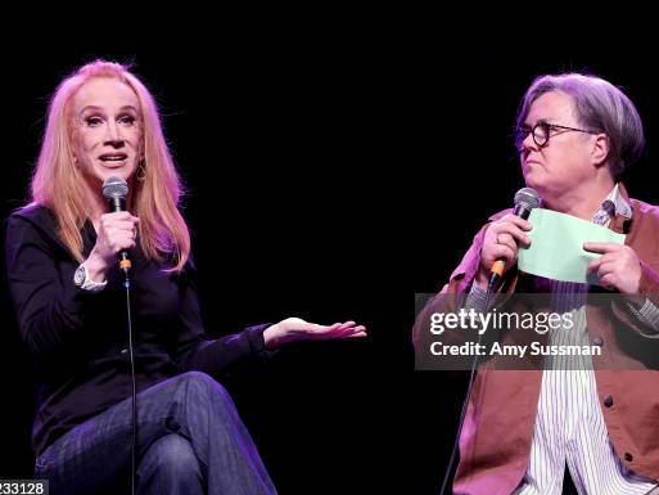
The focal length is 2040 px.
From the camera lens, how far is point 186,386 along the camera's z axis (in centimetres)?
426

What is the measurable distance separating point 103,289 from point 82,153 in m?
0.61

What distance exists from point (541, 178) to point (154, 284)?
991 mm

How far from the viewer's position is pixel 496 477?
4.55 metres

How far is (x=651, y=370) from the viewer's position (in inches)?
179

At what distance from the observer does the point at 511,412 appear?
460cm

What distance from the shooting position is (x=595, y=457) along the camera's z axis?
442 cm

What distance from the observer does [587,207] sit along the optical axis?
16.2 ft

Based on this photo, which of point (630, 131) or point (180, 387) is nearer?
point (180, 387)

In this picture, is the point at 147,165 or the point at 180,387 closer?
the point at 180,387

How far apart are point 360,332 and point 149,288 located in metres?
0.59

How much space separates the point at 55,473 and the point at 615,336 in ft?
4.23

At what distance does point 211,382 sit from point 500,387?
754 millimetres

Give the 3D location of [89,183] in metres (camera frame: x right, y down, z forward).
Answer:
(-0.60, -0.16, 5.09)

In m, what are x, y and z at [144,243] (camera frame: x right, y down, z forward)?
(-0.47, -0.01, 5.14)

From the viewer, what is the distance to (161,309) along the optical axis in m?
5.03

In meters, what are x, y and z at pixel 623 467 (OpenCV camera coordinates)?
(0.64, 0.48, 4.41)

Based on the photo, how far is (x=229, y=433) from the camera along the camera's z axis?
424 centimetres

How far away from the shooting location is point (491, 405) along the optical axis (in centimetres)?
469

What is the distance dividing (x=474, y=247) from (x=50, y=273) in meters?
1.04
